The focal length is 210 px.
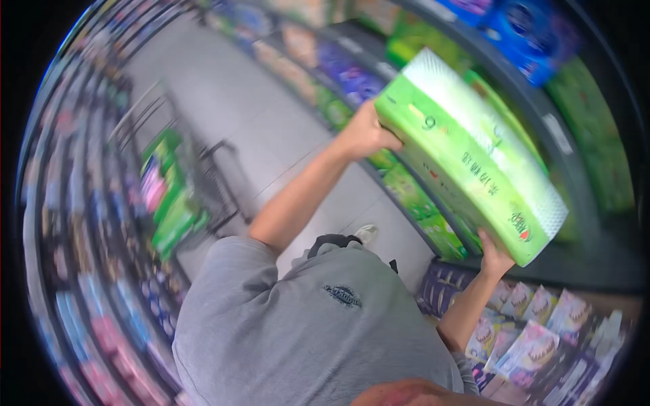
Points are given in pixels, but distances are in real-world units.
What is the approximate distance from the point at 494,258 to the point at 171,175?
1248 millimetres

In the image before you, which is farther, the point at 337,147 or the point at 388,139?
the point at 337,147

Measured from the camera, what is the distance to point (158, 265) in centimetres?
108.0

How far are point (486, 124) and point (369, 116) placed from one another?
0.148 m

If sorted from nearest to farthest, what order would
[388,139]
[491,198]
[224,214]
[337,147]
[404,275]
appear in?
[491,198]
[388,139]
[337,147]
[224,214]
[404,275]

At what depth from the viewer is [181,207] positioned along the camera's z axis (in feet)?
2.337

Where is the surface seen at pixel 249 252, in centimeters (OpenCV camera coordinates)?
(-11.9, 5.6, 27.2)

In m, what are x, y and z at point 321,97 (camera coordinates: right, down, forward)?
(-0.090, -0.784, 1.270)

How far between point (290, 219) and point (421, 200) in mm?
940

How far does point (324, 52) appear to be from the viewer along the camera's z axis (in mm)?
861

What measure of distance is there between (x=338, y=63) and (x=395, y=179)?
72.1 centimetres

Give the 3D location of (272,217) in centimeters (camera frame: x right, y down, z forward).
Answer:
(-9.6, 0.8, 31.4)

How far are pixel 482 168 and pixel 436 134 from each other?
0.198 ft

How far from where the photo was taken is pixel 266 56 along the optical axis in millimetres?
1273

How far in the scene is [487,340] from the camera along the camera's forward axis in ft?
1.539

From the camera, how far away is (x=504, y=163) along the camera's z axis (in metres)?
0.162

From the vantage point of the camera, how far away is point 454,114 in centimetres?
17.6

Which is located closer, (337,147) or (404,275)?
(337,147)

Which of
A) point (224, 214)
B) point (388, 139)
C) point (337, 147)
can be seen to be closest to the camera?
point (388, 139)

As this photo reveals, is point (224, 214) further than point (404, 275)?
No

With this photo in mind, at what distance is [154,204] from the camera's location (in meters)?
0.750

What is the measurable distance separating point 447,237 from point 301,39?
1.408 meters

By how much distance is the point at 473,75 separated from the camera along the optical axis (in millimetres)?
373
